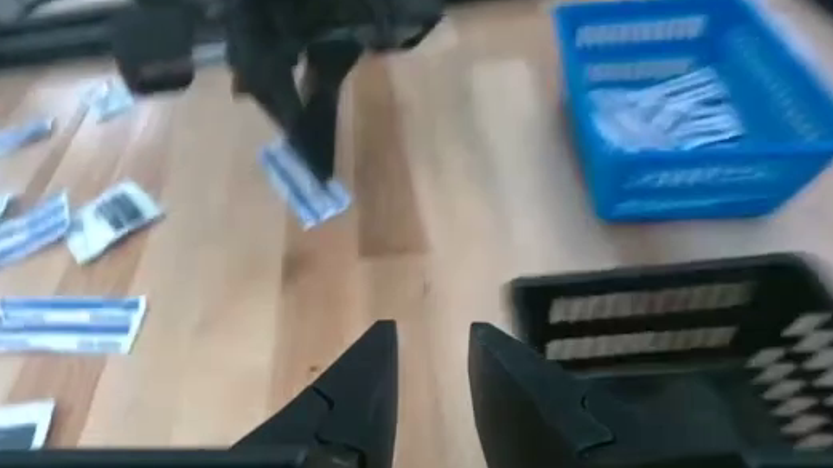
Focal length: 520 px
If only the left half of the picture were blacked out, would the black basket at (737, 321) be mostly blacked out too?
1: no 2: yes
1
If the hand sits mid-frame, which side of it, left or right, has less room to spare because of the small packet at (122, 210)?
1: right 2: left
2
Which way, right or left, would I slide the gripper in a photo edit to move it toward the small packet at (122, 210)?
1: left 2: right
1
